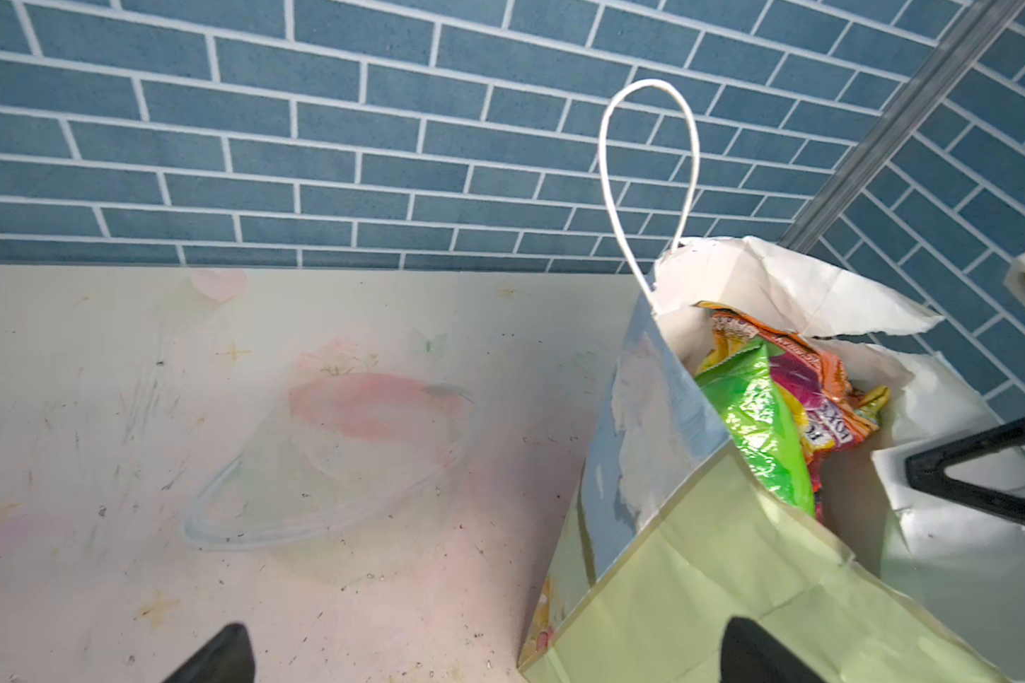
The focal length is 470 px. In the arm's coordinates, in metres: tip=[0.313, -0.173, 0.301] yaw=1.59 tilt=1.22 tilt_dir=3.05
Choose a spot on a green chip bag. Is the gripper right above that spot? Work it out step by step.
Green chip bag: at (736, 384)
Where the gripper would land: below the picture
Error right in the picture: about 0.150 m
Error up in the picture: about 0.129 m
Picture right, in the arm's axes = (cos(yaw), sin(yaw)) = (cos(1.59), sin(1.59)) = (-0.019, 1.000)
Picture up, in the arm's axes = (-sin(yaw), cos(yaw)) = (-1.000, -0.019)
Move = error right * picture right + error up * picture up = 0.150 * (-0.019, 1.000) + 0.129 * (-1.000, -0.019) = (-0.132, 0.148) m
Goal = tip + move = (0.313, -0.173) + (-0.132, 0.148) = (0.181, -0.025) m
Length of the move = sqrt((-0.132)^2 + 0.148^2) = 0.198 m
Lined up (within 0.02 m)? 0.198 >= 0.02, so no
